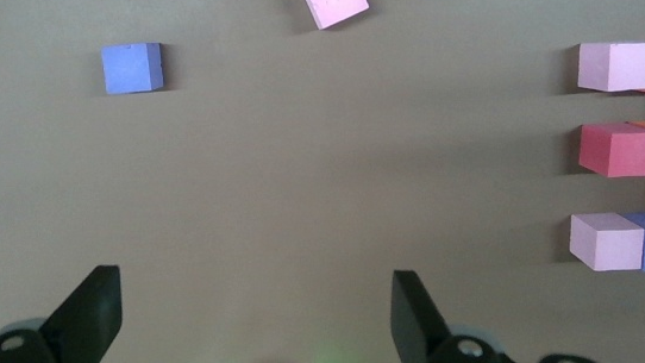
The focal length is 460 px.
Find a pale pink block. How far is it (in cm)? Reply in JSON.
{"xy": [606, 239], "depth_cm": 61.6}
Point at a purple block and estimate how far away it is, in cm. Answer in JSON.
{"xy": [611, 67], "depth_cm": 57.1}
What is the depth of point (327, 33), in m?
0.626
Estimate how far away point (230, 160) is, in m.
0.660
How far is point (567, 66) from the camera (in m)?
0.633
